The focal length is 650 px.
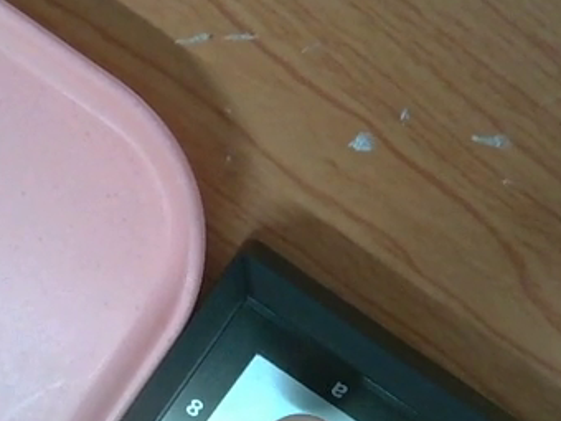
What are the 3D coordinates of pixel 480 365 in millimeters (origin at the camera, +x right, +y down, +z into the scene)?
(42, 32, 132)

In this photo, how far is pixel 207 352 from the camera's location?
0.392 ft

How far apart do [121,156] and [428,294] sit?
68 millimetres

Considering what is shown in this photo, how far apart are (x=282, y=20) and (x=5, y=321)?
8.5 centimetres

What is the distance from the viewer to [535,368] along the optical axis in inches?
5.15

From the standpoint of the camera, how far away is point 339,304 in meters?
0.127

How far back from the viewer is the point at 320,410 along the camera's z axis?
0.391 feet

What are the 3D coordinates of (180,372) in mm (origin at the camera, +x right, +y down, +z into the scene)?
(-19, 31, 121)

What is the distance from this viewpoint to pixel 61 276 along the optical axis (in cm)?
13.5

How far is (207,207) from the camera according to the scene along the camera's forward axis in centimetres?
13.3

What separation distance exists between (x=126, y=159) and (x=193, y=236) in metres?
0.023

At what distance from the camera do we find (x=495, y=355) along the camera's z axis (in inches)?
5.17

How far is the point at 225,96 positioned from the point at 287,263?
35mm

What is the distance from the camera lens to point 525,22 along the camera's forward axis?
0.123 metres

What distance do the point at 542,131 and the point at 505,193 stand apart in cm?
1.3

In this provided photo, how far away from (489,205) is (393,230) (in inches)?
0.75

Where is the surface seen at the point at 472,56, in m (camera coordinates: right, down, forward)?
(0.036, -0.028, 0.125)

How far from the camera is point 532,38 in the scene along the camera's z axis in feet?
0.404
